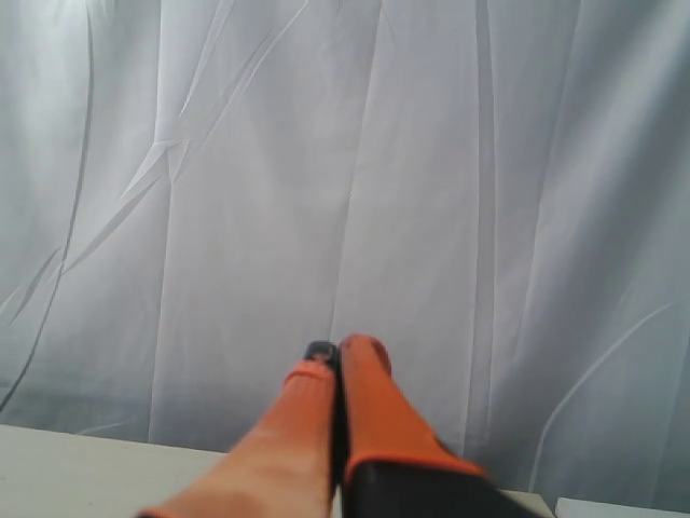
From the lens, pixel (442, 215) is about seventy-four centimetres away.
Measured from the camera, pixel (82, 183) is seventy-five centimetres away.
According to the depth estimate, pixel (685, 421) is eighty centimetres from the camera.
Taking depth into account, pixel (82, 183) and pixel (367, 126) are forty-one centimetres apart.
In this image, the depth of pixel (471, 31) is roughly sixty-eight centimetres.
